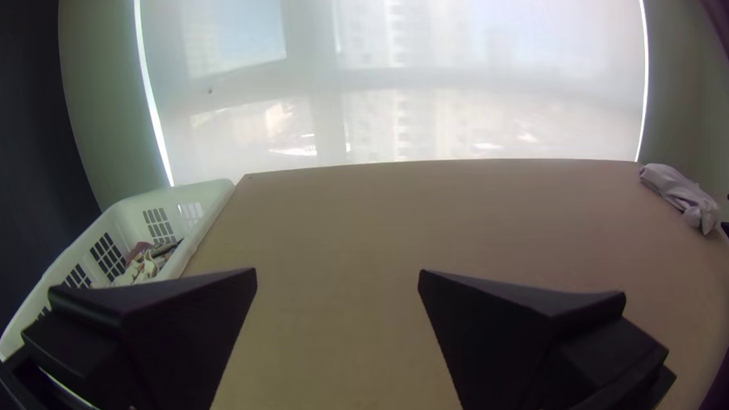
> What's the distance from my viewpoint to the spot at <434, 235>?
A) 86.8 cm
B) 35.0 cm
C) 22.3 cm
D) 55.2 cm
B
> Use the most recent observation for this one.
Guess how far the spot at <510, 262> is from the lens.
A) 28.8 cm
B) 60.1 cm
A
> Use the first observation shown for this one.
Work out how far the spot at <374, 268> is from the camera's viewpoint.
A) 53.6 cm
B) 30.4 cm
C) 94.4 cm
B
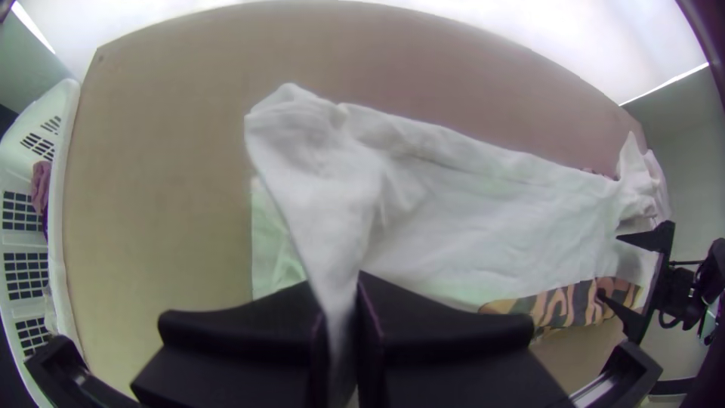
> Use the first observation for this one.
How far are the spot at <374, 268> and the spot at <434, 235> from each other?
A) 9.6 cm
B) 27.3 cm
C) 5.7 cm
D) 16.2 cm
A
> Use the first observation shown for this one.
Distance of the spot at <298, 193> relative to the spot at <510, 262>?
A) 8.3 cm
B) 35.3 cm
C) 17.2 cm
B
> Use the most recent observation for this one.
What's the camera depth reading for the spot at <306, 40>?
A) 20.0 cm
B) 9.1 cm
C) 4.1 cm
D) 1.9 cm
A
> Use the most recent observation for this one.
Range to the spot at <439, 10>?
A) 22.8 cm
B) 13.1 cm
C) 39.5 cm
A
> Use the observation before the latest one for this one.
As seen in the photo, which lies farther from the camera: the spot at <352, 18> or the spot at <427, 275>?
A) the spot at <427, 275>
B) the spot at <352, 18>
B
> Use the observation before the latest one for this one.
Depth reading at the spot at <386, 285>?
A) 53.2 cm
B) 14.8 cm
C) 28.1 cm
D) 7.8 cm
C
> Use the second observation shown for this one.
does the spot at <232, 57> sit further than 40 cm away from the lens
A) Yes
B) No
B
